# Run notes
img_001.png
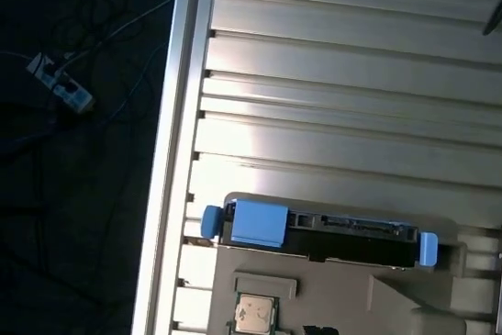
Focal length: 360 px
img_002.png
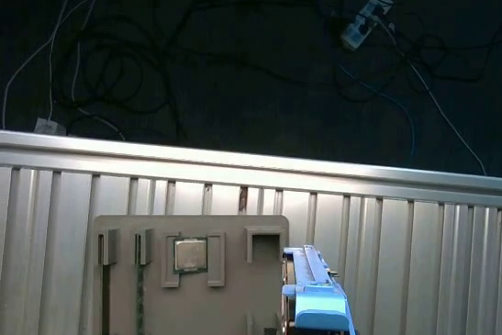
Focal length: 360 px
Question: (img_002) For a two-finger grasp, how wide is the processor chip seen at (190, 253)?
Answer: 3.3cm.

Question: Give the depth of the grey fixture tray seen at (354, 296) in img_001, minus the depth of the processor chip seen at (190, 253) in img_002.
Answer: -5.4cm.

